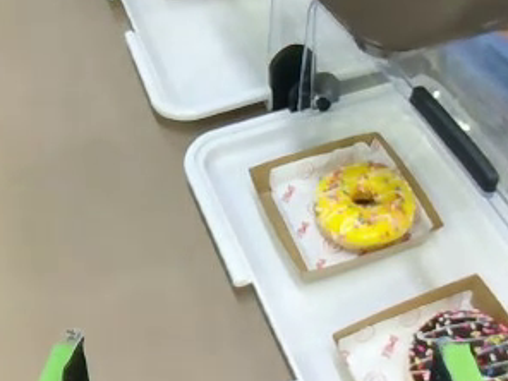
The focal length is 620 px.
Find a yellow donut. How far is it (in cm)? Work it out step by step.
Pixel: (366, 205)
Edge pixels: (314, 207), (414, 207)
Span in pixels = 414 - 314 = 100 px
Actual span ~ 9.2 cm
Depth = focal length * actual span / span in pixels = 620 * 9.2 / 100 = 57.0 cm
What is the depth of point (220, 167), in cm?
61.9
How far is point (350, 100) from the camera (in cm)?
66.5
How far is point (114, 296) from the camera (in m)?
0.546
